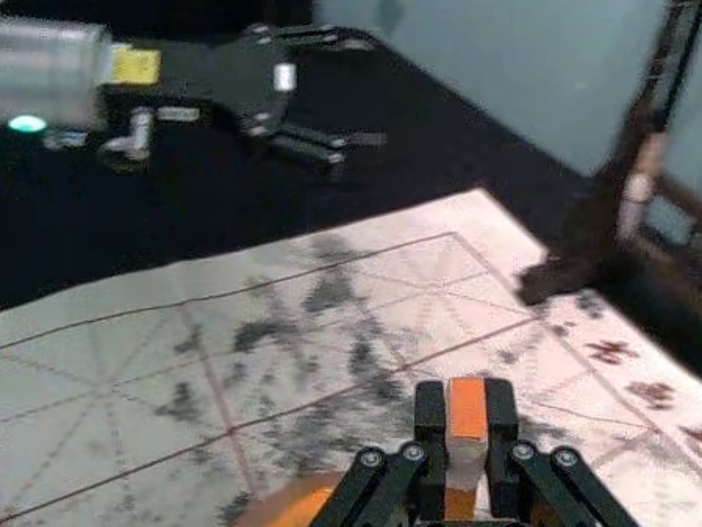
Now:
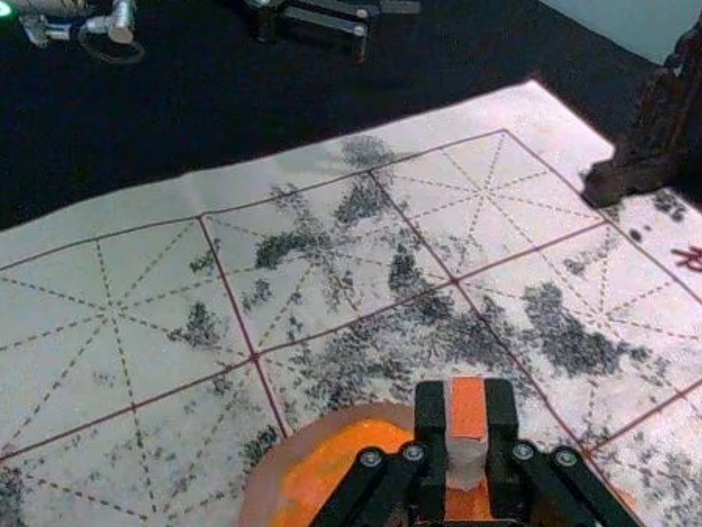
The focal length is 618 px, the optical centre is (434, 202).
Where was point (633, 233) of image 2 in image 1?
[557, 329]
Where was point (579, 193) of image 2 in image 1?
[513, 291]
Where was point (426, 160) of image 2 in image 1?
[384, 257]
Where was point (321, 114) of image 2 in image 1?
[292, 213]
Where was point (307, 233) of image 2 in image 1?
[278, 321]
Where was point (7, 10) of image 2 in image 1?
[40, 127]
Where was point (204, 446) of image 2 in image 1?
[186, 509]
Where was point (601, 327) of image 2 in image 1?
[527, 409]
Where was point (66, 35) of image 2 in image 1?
[78, 142]
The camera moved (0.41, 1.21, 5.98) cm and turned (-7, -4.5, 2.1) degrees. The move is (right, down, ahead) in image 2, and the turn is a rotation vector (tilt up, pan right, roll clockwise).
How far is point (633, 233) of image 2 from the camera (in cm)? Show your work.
In image 1: (557, 329)
Lens distortion: small
With the camera's turn undone = (557, 329) rotated by (7, 4.5, -2.1) degrees = (609, 248)
Shift in x = 609 − 633 = -24 px
Pixels from centre = 609 − 434 = 175 px
Depth = (focal length × move right − pixels from centre × move ahead) ÷ shift = (618 × 0.41 − 175 × 5.98) ÷ (-24) = (253.38 − 1046.5) ÷ (-24) = -793.12 ÷ (-24) = 33.0 cm
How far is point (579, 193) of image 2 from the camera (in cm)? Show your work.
In image 1: (513, 291)
Lens distortion: small
With the camera's turn undone = (513, 291) rotated by (7, 4.5, -2.1) degrees = (564, 212)
Shift in y = 212 − 193 = 19 px
Pixels from centre = 212 − 202 = 10 px
Depth = (focal length × move down − pixels from centre × move ahead) ÷ shift = (618 × 1.21 − 10 × 5.98) ÷ 19 = (747.78 − 59.8) ÷ 19 = 687.98 ÷ 19 = 36.2 cm
